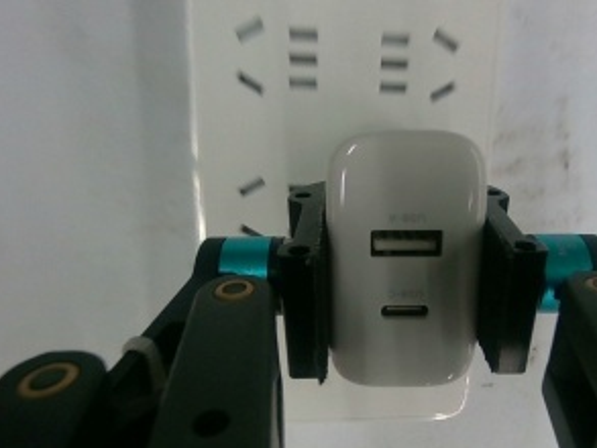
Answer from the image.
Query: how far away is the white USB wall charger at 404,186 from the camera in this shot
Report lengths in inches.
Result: about 3.7 inches
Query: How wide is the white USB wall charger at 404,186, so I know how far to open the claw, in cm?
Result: about 3.3 centimetres
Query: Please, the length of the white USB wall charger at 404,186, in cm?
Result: about 5.9 centimetres
